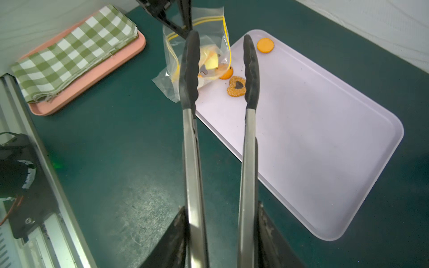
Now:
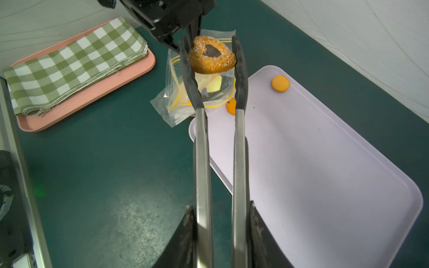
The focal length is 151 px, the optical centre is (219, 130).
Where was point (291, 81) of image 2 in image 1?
[276, 42]
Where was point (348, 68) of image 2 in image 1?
[332, 24]
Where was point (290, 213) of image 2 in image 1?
[281, 156]
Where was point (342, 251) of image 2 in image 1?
[329, 182]
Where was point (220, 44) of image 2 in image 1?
moved
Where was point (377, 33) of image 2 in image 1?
out of view
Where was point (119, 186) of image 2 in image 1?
[125, 152]
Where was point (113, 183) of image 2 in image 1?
[120, 150]
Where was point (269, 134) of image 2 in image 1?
hidden
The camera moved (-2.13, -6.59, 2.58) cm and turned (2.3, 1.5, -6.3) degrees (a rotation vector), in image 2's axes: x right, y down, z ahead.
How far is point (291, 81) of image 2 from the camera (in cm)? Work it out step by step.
Same point in image 1: (276, 42)
Lens distortion: small, but non-square pixels can throw off triangulation
Depth by eye ≈ 38.0 cm
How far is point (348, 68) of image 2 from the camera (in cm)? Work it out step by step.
Same point in image 1: (332, 24)
Lens distortion: small, but non-square pixels can throw off triangulation
Depth by eye ≈ 40.3 cm
